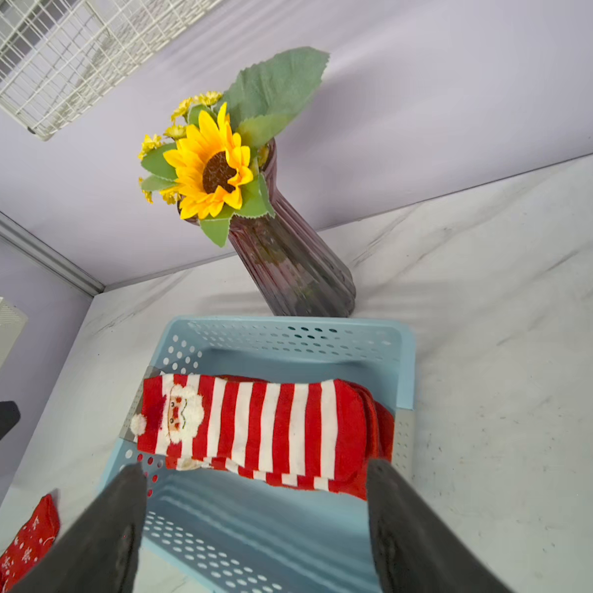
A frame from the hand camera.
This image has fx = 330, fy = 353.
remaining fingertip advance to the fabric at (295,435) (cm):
15
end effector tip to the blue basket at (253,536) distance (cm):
29
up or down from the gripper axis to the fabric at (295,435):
down
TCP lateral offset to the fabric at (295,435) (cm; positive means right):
4
